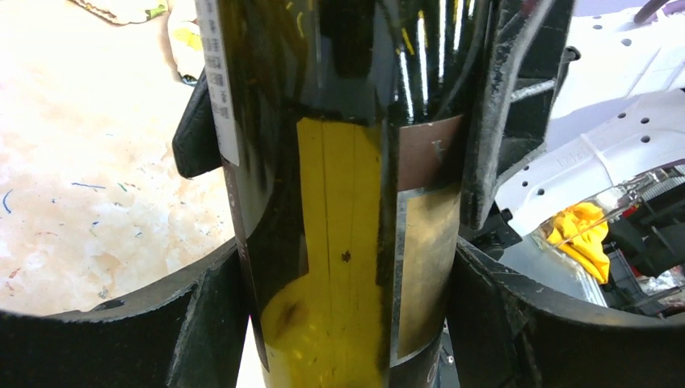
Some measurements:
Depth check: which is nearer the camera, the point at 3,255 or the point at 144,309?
point at 144,309
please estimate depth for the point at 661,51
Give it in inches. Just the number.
9.5
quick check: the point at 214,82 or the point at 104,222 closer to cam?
point at 214,82
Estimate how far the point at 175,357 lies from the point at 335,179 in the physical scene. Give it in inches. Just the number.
2.0
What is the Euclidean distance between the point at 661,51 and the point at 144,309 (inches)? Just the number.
13.1
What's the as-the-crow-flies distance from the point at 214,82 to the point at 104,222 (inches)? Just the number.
11.2
